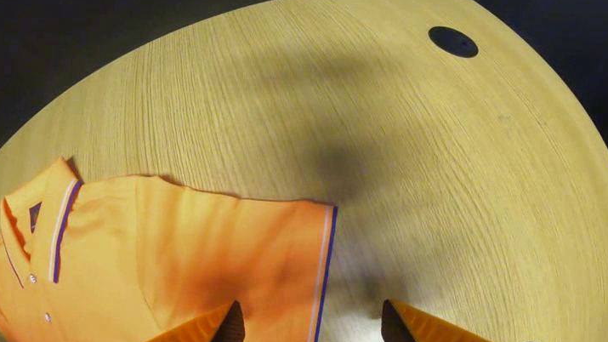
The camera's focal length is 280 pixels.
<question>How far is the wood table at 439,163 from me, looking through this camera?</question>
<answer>16.1 cm or so.</answer>
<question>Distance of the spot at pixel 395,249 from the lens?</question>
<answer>Approximately 14.5 cm.</answer>
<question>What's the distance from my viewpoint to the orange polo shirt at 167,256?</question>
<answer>Its depth is about 14.9 cm.</answer>
